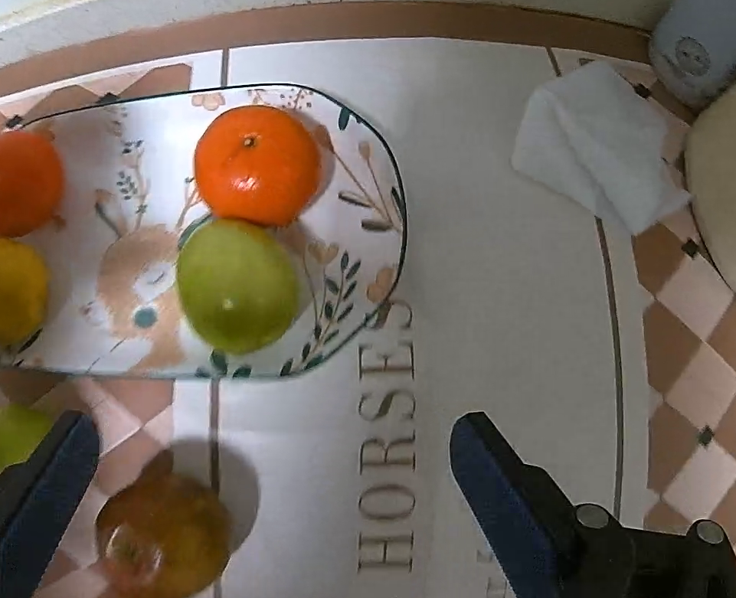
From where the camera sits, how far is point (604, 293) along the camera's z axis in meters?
0.26

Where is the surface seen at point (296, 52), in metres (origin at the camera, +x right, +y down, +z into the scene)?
(-0.041, -0.160, 0.277)

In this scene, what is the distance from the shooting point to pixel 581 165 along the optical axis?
0.26 metres

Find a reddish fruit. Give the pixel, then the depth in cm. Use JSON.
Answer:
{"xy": [165, 542], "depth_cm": 16.7}

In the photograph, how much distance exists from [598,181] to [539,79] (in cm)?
8.2

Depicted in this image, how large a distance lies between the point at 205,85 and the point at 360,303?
177 millimetres

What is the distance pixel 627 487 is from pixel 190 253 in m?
0.27

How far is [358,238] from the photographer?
0.24 meters

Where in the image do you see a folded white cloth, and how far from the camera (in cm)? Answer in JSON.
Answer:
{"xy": [594, 144], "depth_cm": 26.0}

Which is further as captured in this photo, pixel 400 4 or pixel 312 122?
pixel 400 4

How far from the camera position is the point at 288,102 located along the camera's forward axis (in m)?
0.24

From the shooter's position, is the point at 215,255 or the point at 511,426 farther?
the point at 511,426

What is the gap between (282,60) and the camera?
275 mm

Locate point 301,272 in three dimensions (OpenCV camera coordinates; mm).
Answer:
(-34, -13, 239)

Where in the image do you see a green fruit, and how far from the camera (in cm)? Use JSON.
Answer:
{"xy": [237, 285], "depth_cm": 18.8}

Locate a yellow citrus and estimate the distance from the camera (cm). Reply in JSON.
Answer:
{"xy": [0, 290], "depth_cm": 18.1}

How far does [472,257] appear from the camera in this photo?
25.5cm

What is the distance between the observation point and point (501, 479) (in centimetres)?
9.1

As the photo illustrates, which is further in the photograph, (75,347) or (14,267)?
(75,347)

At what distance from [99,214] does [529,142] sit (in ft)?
0.85

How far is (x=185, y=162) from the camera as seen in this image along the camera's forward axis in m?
0.25

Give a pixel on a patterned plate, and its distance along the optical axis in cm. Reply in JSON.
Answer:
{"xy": [352, 195], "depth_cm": 24.4}
